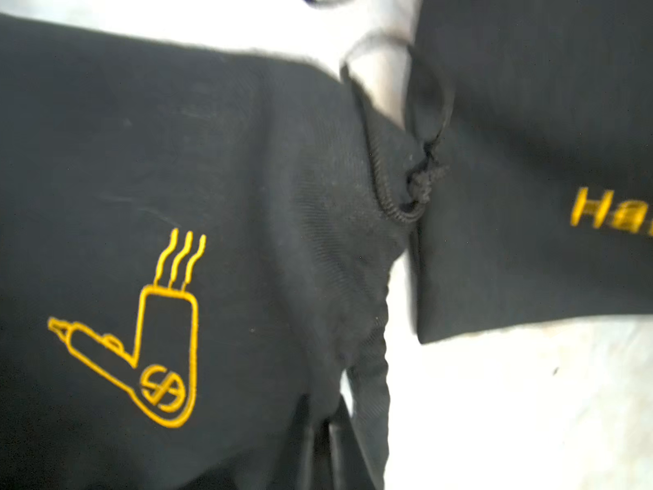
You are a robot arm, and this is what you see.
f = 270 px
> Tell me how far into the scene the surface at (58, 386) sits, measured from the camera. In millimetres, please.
120
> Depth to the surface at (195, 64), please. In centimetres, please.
12.3
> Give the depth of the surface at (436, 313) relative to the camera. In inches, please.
5.0
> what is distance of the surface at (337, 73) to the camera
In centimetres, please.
13.5
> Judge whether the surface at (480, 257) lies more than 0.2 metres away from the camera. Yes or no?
No
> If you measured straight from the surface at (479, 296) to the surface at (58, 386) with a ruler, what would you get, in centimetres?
19.3
